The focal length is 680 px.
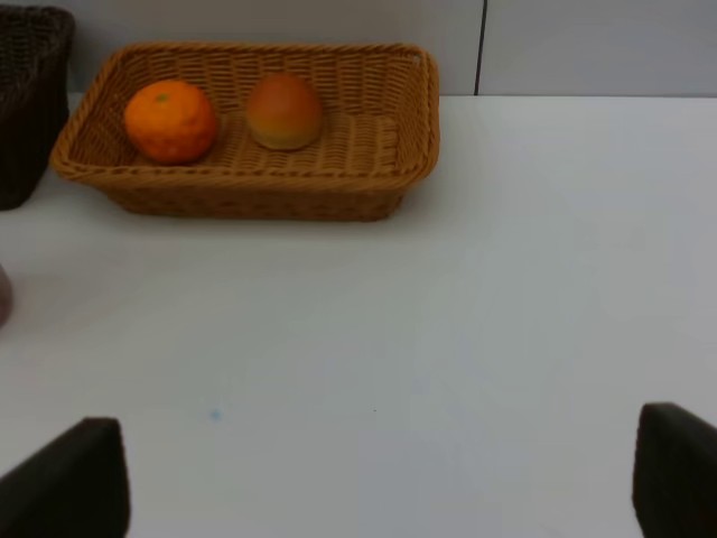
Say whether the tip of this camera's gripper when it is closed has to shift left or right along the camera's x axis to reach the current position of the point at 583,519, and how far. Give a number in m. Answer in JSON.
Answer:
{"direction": "right", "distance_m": 0.120}

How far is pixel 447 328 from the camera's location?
0.476 metres

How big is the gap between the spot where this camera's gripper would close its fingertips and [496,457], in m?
0.310

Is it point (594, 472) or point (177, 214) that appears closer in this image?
point (594, 472)

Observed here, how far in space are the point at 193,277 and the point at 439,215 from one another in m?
0.201

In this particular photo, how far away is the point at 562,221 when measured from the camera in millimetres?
545

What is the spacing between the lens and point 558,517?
38.4 cm

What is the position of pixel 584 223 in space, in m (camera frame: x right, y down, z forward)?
(0.176, -0.037, 0.542)

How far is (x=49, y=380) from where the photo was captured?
45.7cm

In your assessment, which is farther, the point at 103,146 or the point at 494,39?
the point at 494,39

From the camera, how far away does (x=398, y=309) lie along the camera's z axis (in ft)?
1.601

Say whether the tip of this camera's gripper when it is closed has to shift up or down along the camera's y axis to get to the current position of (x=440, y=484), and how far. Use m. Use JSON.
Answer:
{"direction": "down", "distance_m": 0.094}

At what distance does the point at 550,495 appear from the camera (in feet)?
1.285

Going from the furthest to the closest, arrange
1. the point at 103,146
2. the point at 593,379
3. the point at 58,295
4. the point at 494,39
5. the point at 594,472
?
1. the point at 494,39
2. the point at 103,146
3. the point at 58,295
4. the point at 593,379
5. the point at 594,472

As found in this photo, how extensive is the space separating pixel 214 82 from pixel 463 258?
0.293 m

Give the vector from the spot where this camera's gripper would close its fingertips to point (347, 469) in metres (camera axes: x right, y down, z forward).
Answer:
(-0.011, 0.088, 0.286)

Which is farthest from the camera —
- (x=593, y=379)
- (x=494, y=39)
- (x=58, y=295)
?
(x=494, y=39)

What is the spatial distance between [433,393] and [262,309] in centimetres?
13.9

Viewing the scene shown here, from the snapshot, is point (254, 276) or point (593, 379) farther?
point (254, 276)

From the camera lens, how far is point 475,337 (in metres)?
0.470

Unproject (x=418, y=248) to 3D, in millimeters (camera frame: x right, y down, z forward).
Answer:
(44, -17, 530)

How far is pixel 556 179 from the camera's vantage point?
579mm

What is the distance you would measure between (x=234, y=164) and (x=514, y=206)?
9.53 inches

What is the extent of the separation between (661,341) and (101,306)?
39.3 cm

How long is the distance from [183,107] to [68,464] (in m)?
0.504

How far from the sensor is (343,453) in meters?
0.413

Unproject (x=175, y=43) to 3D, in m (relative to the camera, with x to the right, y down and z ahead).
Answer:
(-0.169, -0.206, 0.623)
